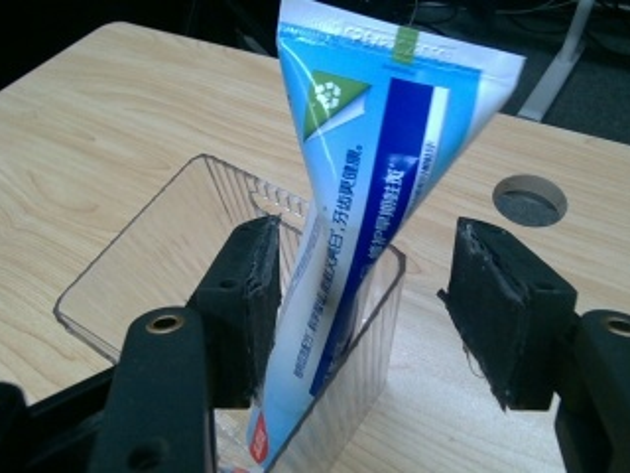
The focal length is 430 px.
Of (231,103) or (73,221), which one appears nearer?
(73,221)

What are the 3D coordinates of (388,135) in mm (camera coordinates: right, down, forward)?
(18, -24, 102)

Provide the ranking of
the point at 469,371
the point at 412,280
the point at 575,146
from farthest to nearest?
the point at 575,146, the point at 412,280, the point at 469,371

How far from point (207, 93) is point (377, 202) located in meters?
0.372

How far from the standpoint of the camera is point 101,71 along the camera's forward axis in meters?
0.482

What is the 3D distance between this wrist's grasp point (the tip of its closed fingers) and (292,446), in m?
0.059

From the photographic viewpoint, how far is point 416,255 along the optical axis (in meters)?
0.284

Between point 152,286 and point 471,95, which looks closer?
point 471,95

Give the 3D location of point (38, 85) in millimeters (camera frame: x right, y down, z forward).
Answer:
(-306, -167, 482)

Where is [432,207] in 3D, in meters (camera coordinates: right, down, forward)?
(0.085, -0.021, 0.305)

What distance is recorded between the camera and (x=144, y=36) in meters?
0.516

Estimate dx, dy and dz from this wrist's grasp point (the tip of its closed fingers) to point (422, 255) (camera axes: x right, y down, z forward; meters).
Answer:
(0.059, 0.004, 0.171)

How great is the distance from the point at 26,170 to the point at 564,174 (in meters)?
0.453

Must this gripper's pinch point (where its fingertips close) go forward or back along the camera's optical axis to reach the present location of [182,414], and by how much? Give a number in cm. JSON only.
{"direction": "back", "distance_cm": 6.0}

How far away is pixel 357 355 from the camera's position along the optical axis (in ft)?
0.465

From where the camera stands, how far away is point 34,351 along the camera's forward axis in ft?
0.920

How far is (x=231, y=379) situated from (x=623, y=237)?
0.954ft

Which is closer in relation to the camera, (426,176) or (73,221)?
(426,176)

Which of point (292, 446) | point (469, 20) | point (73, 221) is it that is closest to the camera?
point (292, 446)

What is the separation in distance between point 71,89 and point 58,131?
0.233 feet

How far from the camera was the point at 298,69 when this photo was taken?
10.2 centimetres

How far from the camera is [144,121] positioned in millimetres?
415

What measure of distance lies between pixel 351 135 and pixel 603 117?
1462 millimetres

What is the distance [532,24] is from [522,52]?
189 mm

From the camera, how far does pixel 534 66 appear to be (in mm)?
1428

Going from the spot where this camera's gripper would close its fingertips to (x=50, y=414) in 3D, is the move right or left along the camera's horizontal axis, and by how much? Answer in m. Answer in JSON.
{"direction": "left", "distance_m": 0.052}

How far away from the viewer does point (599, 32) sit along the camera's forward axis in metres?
1.495
